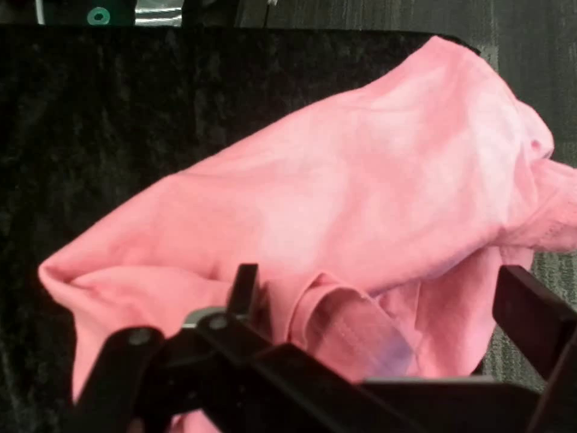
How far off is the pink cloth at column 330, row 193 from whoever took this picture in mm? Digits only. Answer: 195
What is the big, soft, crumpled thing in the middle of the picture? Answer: A pink cloth or garment
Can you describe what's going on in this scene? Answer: A crumpled piece of pink fabric lies on a dark, velvety-looking surface, with part of it hanging past the right edge. Black gripper parts reach in from the bottom and right of the view. Grey patterned flooring shows beyond the surface.
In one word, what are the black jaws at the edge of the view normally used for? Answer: Grasping
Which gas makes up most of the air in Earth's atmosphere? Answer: Nitrogen
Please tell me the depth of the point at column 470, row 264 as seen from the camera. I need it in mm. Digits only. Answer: 195
